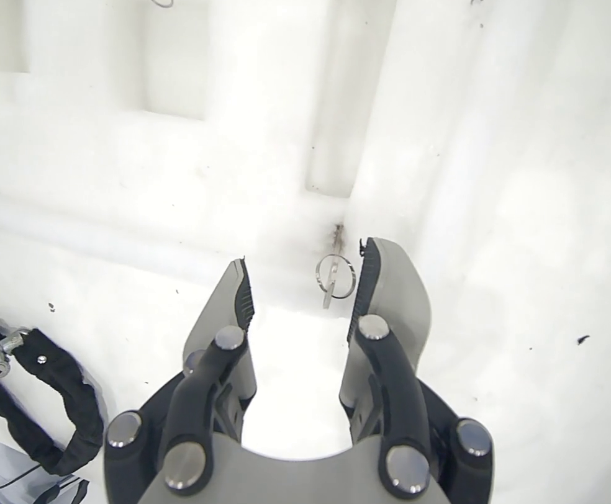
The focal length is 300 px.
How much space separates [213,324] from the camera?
9.7 centimetres

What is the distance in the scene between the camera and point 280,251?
0.189 metres

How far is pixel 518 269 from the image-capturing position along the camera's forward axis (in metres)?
0.162

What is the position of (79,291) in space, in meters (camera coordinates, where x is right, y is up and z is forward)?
(-0.186, -0.032, 0.237)

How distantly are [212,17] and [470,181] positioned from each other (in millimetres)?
156

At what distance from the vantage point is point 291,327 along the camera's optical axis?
208 millimetres

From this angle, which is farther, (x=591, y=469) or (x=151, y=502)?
(x=591, y=469)

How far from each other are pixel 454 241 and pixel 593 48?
0.349ft

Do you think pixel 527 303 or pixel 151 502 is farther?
pixel 527 303

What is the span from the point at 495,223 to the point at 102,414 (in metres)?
0.394

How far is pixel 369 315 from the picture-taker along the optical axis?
0.091 metres

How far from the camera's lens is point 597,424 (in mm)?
187

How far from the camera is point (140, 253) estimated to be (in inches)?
8.31

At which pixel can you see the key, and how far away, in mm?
(327, 295), 193 mm

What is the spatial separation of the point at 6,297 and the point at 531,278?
419 mm

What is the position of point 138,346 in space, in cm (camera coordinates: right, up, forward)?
(-14.3, -8.0, 24.7)

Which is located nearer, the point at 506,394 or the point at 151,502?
the point at 151,502

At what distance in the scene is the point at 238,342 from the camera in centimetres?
8.6
